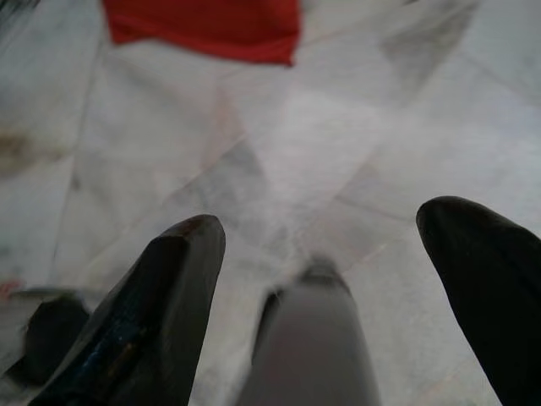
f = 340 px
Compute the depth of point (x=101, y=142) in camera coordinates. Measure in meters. Point (x=101, y=142) lies at roughly 0.807m from the camera.
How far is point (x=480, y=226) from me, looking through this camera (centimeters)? Looking through the camera, point (x=480, y=226) is about 7.7cm away.
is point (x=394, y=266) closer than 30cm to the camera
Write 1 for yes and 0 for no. 0
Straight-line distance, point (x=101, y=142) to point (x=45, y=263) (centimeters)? A string stretched from point (x=101, y=142) to point (x=45, y=263) would measure 32.5cm.
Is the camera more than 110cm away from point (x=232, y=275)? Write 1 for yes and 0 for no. 0
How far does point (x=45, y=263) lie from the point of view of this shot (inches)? Point (x=45, y=263) is at a depth of 32.6in.
